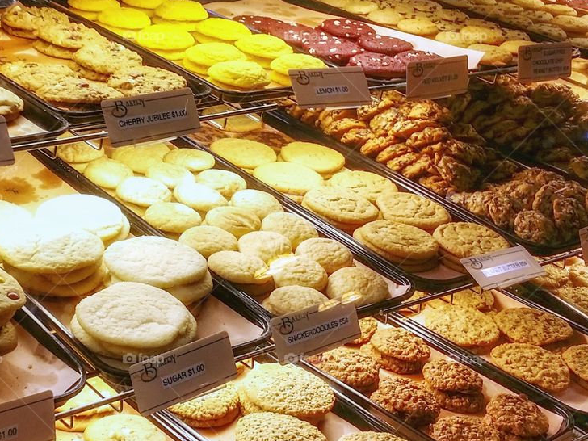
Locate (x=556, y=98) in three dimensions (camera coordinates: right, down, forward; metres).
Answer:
(1.01, -0.47, 3.12)

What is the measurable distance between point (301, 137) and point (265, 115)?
0.63 feet

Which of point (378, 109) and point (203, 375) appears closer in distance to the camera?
point (203, 375)

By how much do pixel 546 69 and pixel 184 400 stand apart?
65.8 inches

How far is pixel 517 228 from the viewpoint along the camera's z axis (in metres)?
2.44

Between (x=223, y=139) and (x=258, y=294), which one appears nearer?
(x=258, y=294)

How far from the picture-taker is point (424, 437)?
2.10m

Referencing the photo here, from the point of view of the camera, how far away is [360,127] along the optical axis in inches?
112

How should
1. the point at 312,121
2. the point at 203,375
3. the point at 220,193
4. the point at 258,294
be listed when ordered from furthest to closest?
1. the point at 312,121
2. the point at 220,193
3. the point at 258,294
4. the point at 203,375

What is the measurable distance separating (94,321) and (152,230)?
505mm

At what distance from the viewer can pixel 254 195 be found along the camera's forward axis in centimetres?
237

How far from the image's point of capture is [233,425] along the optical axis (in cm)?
209

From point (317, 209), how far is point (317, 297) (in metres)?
0.46

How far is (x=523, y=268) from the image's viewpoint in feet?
7.42

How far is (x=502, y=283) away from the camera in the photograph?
7.15 ft

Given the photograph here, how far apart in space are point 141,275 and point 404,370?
0.93 m

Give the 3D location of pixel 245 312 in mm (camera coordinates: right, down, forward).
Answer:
(-115, 217, 1880)

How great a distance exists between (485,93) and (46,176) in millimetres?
1666

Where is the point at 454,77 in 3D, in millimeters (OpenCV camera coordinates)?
(475, -424, 2385)

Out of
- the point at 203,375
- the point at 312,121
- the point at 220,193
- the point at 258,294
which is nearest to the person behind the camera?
the point at 203,375

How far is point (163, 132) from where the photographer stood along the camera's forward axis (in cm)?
178

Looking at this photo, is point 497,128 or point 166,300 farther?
point 497,128

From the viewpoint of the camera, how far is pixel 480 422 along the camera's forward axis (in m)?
2.19
